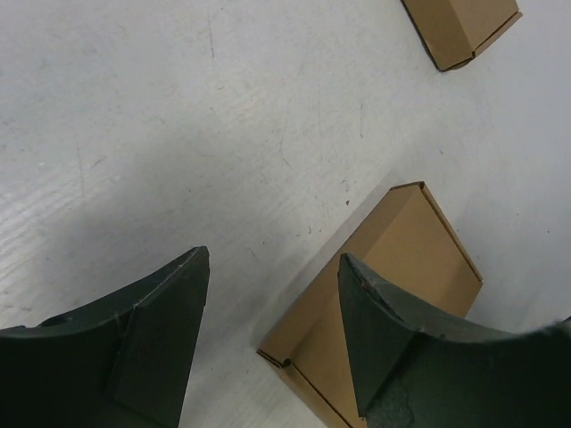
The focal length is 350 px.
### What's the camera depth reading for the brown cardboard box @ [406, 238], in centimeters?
About 19.4 cm.

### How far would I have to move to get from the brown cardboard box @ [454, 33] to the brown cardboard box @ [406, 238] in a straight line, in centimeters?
About 14.6 cm.

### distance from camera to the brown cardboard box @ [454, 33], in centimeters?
About 23.0 cm.

